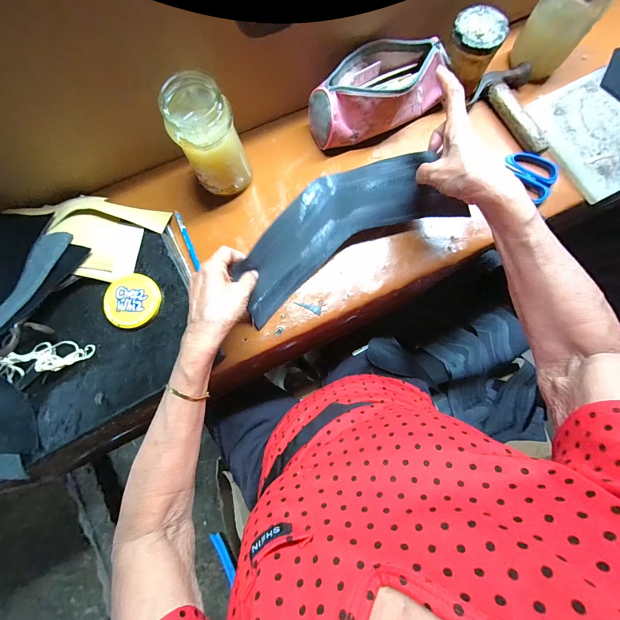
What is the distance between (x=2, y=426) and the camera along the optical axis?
335 mm

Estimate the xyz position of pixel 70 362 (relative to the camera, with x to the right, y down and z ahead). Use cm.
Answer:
(-30.2, 6.6, 34.7)

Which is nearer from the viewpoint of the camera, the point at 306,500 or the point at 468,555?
the point at 468,555

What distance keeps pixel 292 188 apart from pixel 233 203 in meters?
0.093

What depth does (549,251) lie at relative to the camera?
261 mm

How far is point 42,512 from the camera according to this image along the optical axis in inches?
42.67

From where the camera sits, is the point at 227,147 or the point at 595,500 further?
the point at 227,147

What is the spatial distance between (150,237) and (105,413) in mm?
235

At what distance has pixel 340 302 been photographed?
1.253ft

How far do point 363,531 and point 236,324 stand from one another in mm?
267

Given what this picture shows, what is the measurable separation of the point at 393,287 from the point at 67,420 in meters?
0.457

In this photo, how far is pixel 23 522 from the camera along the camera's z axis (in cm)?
105.7

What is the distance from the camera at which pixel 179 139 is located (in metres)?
0.320

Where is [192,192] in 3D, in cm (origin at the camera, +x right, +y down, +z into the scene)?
(-17.7, -17.6, 41.3)

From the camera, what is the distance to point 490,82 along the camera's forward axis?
0.417 metres

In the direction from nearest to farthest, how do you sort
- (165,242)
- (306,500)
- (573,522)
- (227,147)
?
(573,522)
(306,500)
(227,147)
(165,242)

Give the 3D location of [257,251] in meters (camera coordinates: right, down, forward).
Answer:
(-0.068, -0.076, 0.357)

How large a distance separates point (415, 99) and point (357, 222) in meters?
0.213

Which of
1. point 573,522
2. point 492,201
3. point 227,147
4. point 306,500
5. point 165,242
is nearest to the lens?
point 573,522

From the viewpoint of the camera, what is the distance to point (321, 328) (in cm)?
43.1

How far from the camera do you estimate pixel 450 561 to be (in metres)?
0.158

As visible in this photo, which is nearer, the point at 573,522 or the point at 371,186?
the point at 573,522

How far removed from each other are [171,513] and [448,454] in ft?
0.842
